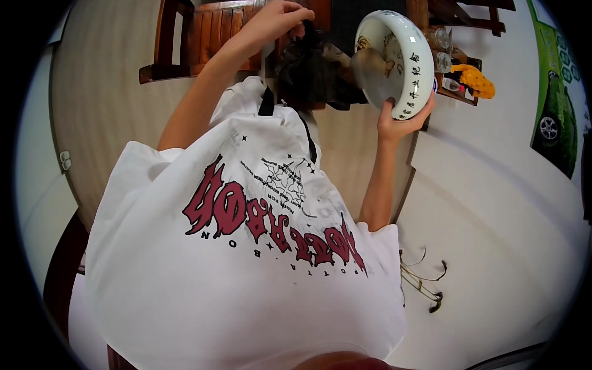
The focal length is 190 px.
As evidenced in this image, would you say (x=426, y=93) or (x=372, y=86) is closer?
(x=426, y=93)

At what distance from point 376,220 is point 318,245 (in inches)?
8.24

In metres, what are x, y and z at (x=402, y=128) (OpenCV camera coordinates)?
(0.178, -0.091, 0.317)

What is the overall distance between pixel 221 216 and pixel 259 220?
2.05 inches

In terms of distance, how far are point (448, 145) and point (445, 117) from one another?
0.362 metres

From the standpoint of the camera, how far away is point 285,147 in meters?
0.328

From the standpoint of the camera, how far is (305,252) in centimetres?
24.7

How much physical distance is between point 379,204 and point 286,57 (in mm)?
441

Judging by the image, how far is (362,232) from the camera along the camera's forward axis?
1.289 feet

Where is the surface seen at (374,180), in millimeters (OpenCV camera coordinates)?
(154, 8, 414)

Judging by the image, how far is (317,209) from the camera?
1.259 feet

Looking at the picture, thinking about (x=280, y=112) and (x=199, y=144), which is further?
(x=280, y=112)

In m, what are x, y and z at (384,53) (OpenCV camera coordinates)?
(0.176, -0.282, 0.340)

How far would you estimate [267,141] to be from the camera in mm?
301

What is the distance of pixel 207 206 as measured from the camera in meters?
0.174

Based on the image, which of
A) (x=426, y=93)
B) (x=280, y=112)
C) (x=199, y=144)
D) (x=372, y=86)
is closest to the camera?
(x=199, y=144)

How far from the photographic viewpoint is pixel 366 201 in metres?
0.442

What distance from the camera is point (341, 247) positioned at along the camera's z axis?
0.278 m

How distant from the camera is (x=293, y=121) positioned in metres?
0.414

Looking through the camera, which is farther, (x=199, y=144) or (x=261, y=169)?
(x=261, y=169)

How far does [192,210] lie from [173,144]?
14.6 cm

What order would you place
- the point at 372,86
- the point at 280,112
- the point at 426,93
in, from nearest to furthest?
the point at 426,93 → the point at 372,86 → the point at 280,112

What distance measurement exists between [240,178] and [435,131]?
2.255 meters
